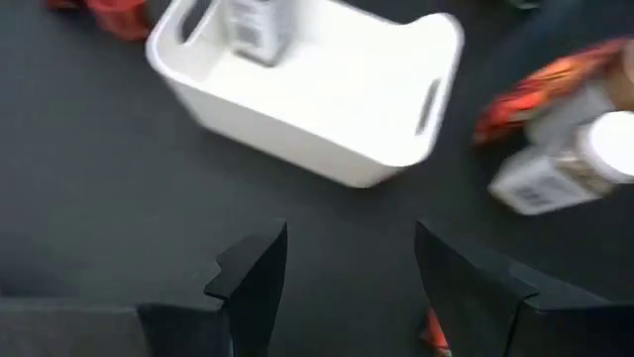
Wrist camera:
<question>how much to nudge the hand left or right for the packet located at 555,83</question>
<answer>16 cm right, roughly.</answer>
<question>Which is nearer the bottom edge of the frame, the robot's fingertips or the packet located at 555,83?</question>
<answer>The robot's fingertips are closer to the bottom edge than the packet located at 555,83.</answer>
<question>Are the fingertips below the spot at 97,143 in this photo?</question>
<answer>Yes.</answer>
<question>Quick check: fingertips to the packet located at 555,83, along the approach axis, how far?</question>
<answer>I'd say 15 cm.</answer>
